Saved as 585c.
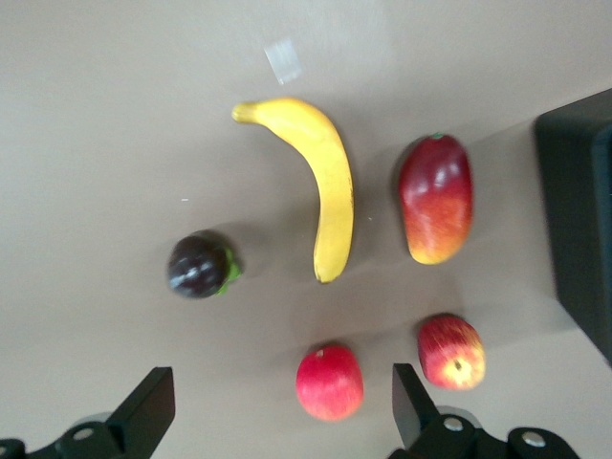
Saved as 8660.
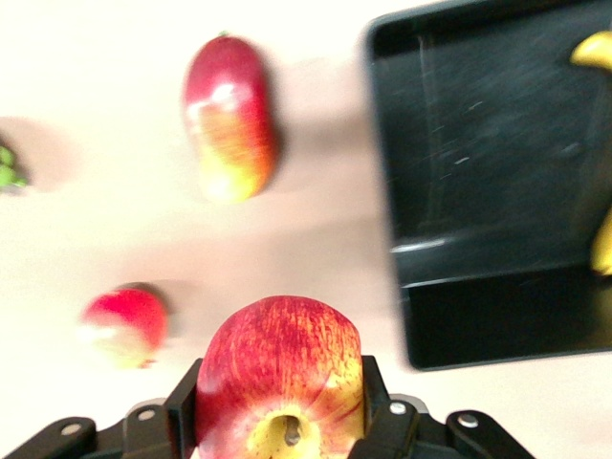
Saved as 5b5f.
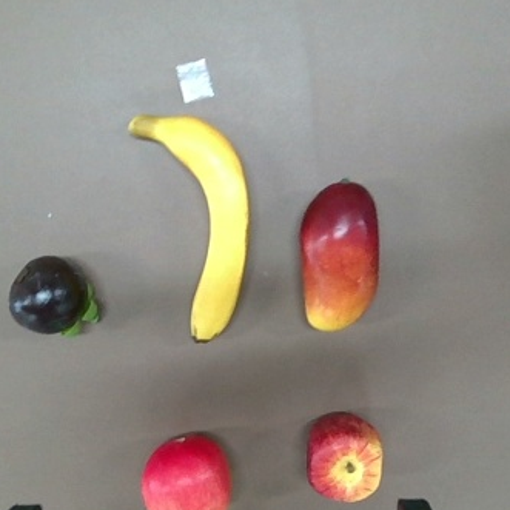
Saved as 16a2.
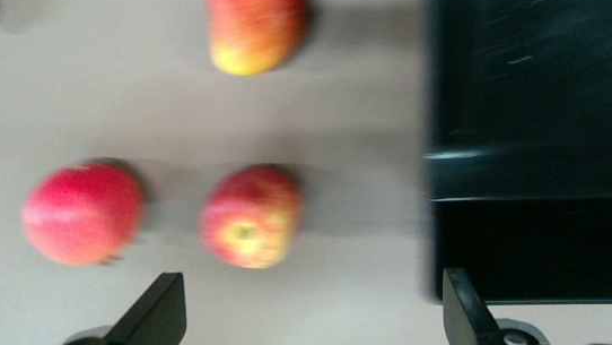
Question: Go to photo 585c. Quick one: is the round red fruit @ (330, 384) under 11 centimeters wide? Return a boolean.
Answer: True

